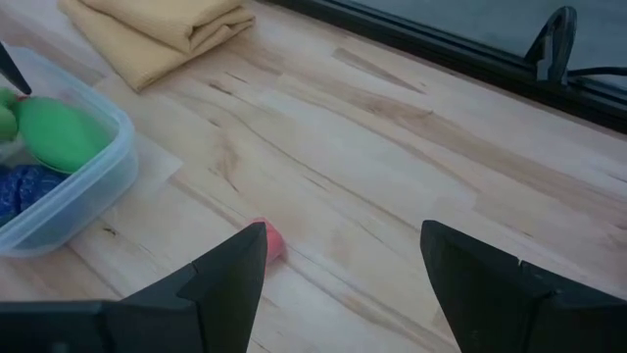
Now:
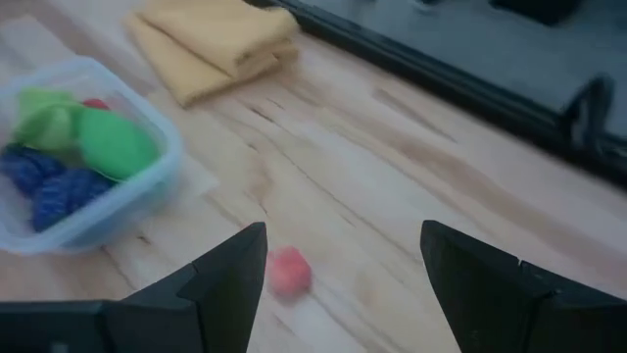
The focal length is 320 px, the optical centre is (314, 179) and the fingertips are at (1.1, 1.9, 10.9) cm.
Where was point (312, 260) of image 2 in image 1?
[284, 229]
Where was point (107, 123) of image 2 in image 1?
[50, 115]
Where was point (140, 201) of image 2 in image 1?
[96, 192]
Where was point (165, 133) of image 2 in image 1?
[115, 120]
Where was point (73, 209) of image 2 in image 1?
[23, 208]
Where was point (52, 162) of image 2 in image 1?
out of view
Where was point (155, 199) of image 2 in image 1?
[114, 188]
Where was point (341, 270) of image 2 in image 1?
[315, 235]
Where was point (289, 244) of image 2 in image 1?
[260, 215]
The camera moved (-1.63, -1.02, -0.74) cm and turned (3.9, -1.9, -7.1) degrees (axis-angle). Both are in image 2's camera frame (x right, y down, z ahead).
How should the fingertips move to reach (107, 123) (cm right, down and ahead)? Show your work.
In image 1: (50, 115)
Lens distortion: small
With the camera's turn undone = (50, 115) rotated by (-3.9, 1.9, 7.1) degrees = (79, 109)
Parallax in x = 79 - 107 = -28 px
Pixels from centre = 79 - 314 = -235 px
Depth = (focal length * move right - pixels from centre * move ahead) / parallax = (320 * (-1.63) - (-235) * (-0.74)) / (-28) = (-521.6 - 173.9) / (-28) = -695.5 / (-28) = 24.8 cm
Right of the camera: about -16.3 cm
Down from the camera: about -4.5 cm
Offset = (right, down, depth) - fingertips = (-16.3, -4.5, 24.8) - (1.1, 1.9, 10.9) = (-17.4, -6.4, 13.9) cm
Between the fingers? no
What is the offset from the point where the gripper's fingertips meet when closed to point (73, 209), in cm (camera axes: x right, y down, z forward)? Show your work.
In image 1: (23, 208)
Lens distortion: small
With the camera's turn undone = (23, 208) rotated by (-3.9, 1.9, 7.1) degrees = (38, 194)
Parallax in x = 38 - 73 = -35 px
Pixels from centre = 38 - 314 = -276 px
Depth = (focal length * move right - pixels from centre * move ahead) / parallax = (320 * (-1.63) - (-276) * (-0.74)) / (-35) = (-521.6 - 204.24) / (-35) = -725.84 / (-35) = 20.7 cm
Right of the camera: about -15.8 cm
Down from the camera: about 1.9 cm
Offset = (right, down, depth) - fingertips = (-15.8, 1.9, 20.7) - (1.1, 1.9, 10.9) = (-16.9, 0.0, 9.8) cm
Between the fingers? no
